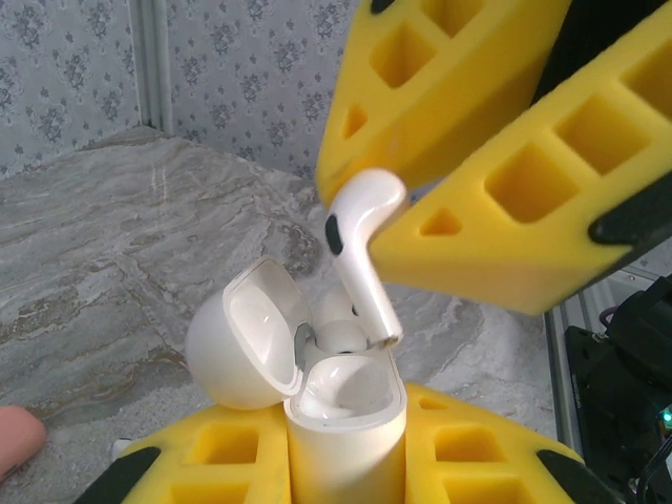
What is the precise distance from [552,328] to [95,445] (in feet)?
1.59

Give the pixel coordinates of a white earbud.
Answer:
[362,257]

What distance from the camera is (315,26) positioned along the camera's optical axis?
635mm

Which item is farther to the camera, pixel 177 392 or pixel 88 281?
pixel 88 281

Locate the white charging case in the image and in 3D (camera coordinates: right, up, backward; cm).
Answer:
[341,411], at (0.1, -2.6, -6.7)

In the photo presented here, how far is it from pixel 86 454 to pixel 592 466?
40.2 cm

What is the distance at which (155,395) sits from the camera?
336 mm

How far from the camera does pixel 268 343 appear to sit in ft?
0.23

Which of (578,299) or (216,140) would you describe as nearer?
(578,299)

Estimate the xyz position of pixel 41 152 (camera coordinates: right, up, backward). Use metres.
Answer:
(-0.430, 0.146, -0.599)

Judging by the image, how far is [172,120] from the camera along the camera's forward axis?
80.7cm

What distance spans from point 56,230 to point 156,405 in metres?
0.27

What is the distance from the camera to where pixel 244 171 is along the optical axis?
26.36 inches

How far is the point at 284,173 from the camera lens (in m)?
0.69

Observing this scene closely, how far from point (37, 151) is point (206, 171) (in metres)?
0.24

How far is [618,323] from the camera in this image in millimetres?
325

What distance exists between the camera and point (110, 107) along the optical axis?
0.70 meters

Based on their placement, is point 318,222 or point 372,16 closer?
point 372,16

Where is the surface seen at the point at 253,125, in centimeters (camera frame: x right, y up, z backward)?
(-14.8, 23.4, -75.9)
